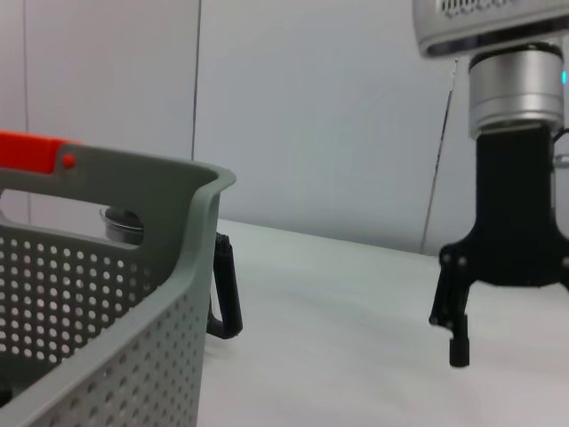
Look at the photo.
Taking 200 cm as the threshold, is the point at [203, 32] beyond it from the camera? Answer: nope
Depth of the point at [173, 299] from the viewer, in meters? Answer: Somewhere near 0.23 m.
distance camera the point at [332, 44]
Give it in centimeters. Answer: I'd estimate 80 cm.
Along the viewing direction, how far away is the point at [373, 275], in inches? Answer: Around 28 in.
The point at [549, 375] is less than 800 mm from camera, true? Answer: yep
